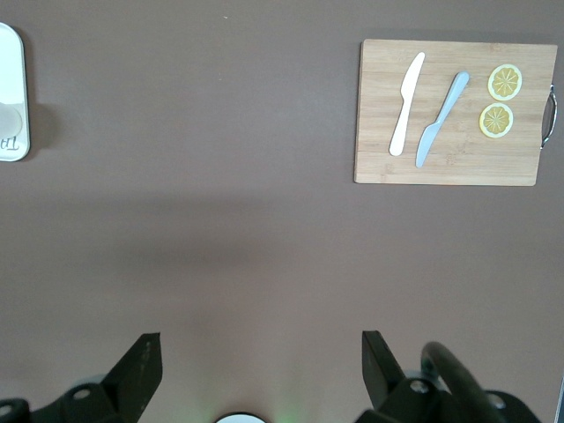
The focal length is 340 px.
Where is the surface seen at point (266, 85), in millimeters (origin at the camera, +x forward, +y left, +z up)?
(579, 30, 218)

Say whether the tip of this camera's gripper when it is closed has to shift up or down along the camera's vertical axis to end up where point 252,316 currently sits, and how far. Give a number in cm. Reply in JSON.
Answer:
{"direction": "down", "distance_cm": 14.0}

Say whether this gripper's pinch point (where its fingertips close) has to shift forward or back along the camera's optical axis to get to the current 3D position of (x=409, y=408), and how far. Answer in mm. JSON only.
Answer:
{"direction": "back", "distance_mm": 69}

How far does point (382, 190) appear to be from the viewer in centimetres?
61.9

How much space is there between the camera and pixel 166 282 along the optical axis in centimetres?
63.8

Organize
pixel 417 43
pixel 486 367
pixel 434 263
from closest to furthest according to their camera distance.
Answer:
pixel 417 43 → pixel 434 263 → pixel 486 367

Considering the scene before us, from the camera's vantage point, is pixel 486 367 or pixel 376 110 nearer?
pixel 376 110

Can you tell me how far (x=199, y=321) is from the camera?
2.147ft

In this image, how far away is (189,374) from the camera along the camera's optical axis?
2.213 ft

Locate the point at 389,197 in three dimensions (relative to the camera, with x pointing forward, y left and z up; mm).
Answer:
(622, -193, 27)

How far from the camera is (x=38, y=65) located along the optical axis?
562 mm

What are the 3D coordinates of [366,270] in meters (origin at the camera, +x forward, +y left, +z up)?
(0.646, -0.156, -0.110)

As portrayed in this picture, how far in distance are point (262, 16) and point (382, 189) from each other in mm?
361

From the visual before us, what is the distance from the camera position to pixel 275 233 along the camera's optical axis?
62.7 cm

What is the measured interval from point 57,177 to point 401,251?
2.088 ft

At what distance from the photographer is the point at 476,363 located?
2.261 ft

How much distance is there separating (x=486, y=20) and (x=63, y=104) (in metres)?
0.731

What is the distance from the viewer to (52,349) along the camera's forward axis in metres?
0.656

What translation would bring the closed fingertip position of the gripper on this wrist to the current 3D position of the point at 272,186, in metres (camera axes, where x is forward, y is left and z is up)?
(0.448, 0.009, 0.107)

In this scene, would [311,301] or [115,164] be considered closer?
[115,164]

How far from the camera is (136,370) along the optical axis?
0.124 metres

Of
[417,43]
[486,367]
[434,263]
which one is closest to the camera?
[417,43]

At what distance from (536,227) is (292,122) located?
0.502m

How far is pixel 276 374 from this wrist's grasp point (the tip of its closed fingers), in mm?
579

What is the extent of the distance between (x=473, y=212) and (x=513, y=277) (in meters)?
0.158

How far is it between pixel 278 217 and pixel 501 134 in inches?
16.61

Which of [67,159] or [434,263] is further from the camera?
[434,263]
